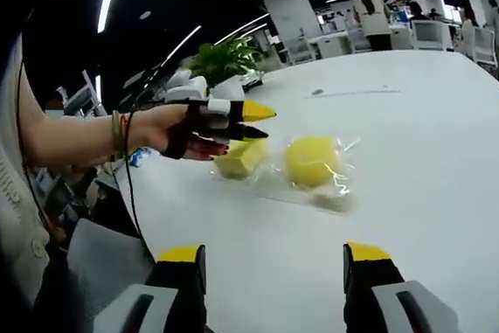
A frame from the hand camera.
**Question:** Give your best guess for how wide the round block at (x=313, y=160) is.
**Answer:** Edge to edge, the round block at (x=313, y=160) spans 7.9 centimeters.

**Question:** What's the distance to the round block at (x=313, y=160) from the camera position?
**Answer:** From the viewpoint of this photo, the round block at (x=313, y=160) is 24.4 centimeters away.

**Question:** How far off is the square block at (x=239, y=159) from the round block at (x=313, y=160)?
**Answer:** Between the round block at (x=313, y=160) and the square block at (x=239, y=159), the distance is 14.5 centimeters.

